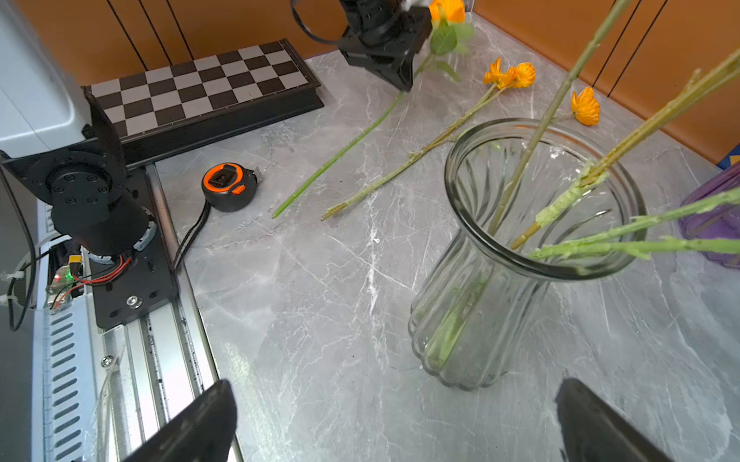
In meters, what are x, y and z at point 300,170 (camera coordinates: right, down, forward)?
(-0.096, -0.080, 0.459)

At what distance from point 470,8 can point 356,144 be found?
56.1 cm

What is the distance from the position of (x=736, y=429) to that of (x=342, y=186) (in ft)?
1.520

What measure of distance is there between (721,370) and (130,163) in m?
0.722

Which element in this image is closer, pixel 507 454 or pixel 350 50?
pixel 507 454

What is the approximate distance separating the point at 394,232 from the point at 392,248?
0.072 feet

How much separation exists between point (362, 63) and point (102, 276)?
1.173 feet

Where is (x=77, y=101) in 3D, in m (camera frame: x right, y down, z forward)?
(-0.231, -0.097, 0.272)

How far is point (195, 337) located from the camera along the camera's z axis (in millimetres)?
343

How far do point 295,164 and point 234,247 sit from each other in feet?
0.450

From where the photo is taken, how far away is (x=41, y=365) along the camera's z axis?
333 mm

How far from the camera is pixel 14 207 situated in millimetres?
428

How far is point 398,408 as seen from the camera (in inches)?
11.89

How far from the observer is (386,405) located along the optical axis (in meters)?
0.304

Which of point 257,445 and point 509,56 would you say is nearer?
point 257,445

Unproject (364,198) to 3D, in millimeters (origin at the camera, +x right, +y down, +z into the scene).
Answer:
(-6, -41, 431)

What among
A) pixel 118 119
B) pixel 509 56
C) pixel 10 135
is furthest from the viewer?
pixel 509 56

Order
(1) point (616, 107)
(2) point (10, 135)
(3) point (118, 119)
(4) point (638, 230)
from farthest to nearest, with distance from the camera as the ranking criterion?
1. (1) point (616, 107)
2. (3) point (118, 119)
3. (2) point (10, 135)
4. (4) point (638, 230)

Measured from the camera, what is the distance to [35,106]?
0.246 metres

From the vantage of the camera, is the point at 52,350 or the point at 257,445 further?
the point at 52,350

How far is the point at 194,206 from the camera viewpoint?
1.408 feet

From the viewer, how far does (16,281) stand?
379 millimetres

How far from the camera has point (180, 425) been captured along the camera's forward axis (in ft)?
0.267
